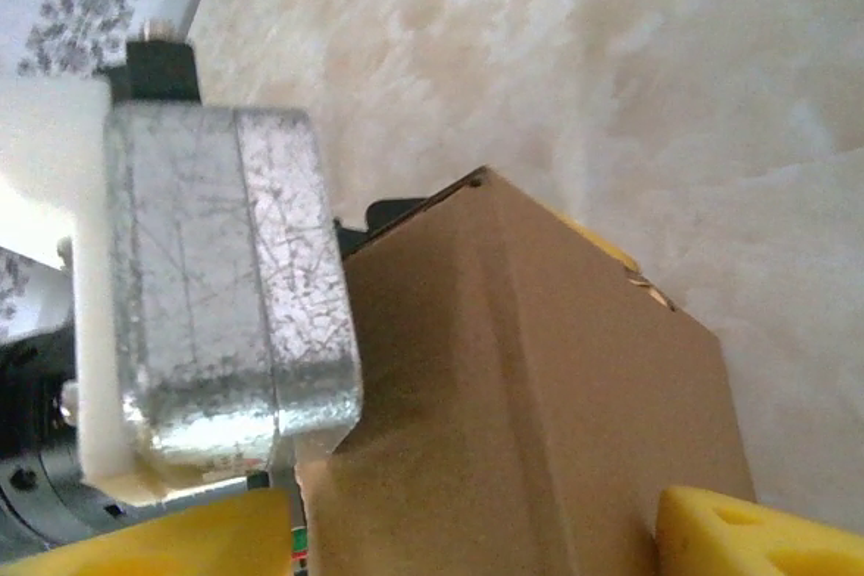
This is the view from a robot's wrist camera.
* **the brown corrugated cardboard box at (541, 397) relative offset (hand frame):** right by 10 millimetres, up by 26 millimetres and back by 3 millimetres
